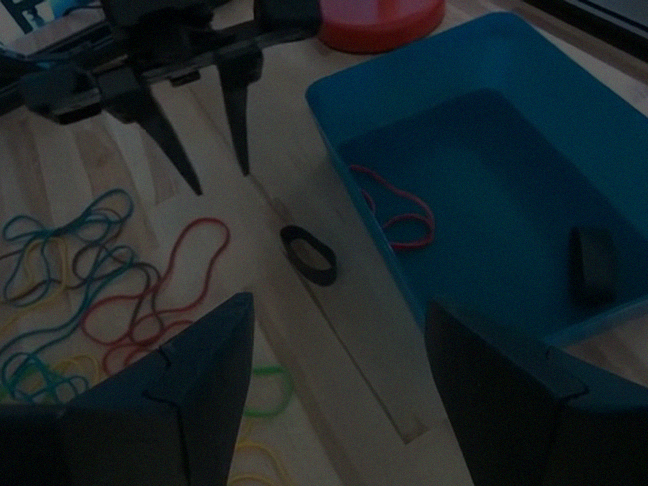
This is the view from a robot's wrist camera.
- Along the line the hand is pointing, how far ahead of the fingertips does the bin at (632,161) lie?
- approx. 19.4 centimetres
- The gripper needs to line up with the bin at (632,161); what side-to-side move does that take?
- right 20.6 centimetres
